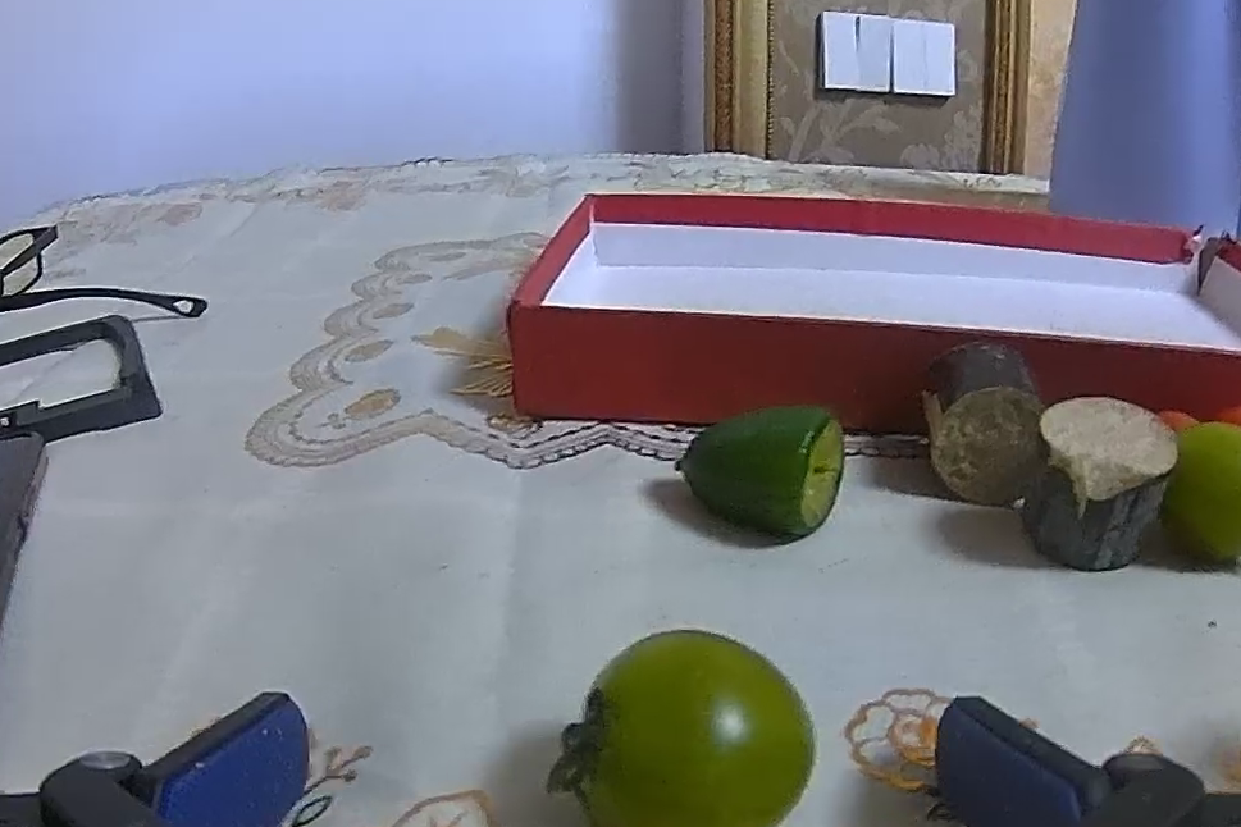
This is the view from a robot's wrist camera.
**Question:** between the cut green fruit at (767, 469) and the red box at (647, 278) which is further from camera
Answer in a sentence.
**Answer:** Out of the cut green fruit at (767, 469) and the red box at (647, 278), the one further from the camera is the red box.

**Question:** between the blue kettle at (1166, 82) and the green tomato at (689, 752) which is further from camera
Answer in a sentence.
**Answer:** Out of the blue kettle at (1166, 82) and the green tomato at (689, 752), the one further from the camera is the blue kettle.

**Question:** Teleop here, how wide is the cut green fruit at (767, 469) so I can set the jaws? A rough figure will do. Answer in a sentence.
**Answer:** To grasp the cut green fruit at (767, 469), the gripper must open about 4 centimeters.

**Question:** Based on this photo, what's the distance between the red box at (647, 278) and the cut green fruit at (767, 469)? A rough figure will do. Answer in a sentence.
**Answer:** The vector from the red box at (647, 278) to the cut green fruit at (767, 469) has a length of 22 centimeters.

